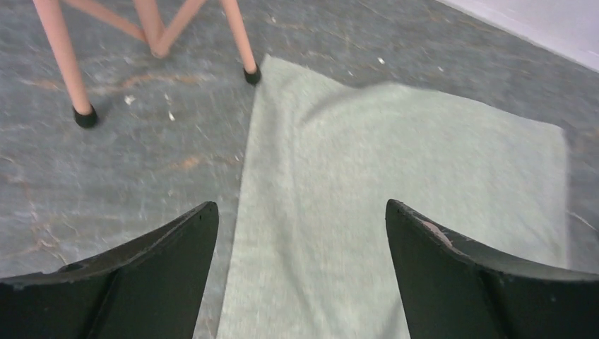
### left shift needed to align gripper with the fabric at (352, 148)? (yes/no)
No

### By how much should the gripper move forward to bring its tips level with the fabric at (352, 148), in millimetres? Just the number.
186

